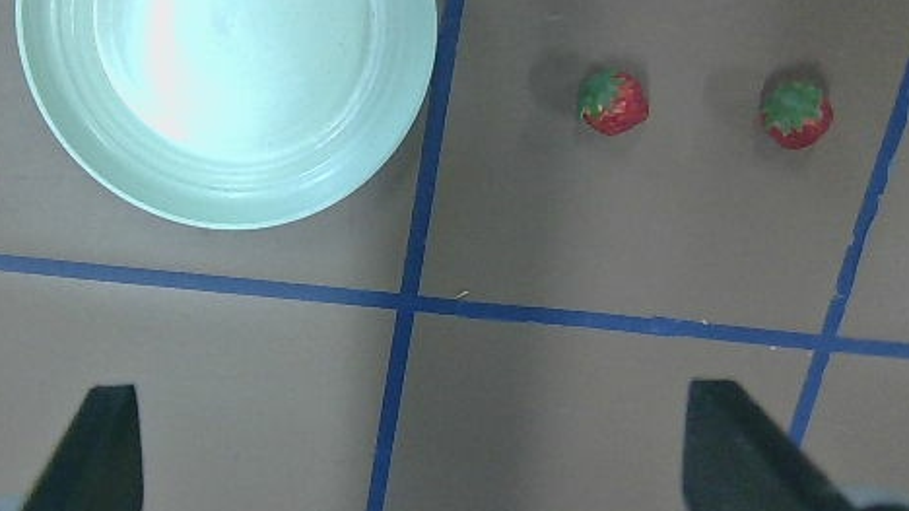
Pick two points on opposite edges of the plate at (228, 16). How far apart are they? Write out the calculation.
Physical size ≈ 19.6 cm
Edge pixels: (16, 18), (436, 18)
Apparent size = 436 - 16 = 420 px
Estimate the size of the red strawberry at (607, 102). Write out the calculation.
Physical size ≈ 3.2 cm
Edge pixels: (579, 102), (647, 102)
Apparent size = 647 - 579 = 68 px
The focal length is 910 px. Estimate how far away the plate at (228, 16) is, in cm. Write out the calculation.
Distance = focal length * physical size / apparent size = 910 * 19.6 / 420 = 42.5 cm
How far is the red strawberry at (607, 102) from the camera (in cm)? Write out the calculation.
Distance = focal length * physical size / apparent size = 910 * 3.2 / 68 = 42.8 cm
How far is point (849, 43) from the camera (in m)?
0.454
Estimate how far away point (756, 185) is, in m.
0.480
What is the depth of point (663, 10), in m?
0.448
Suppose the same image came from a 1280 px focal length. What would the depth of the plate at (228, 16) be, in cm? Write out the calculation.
Distance = focal length * physical size / apparent size = 1280 * 19.6 / 420 = 59.7 cm
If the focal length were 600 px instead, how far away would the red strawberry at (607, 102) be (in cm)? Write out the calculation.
Distance = focal length * physical size / apparent size = 600 * 3.2 / 68 = 28.2 cm
